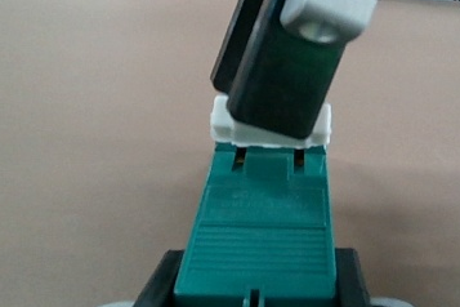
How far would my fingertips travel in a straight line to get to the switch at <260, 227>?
1.1 inches
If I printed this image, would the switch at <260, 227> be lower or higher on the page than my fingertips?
higher
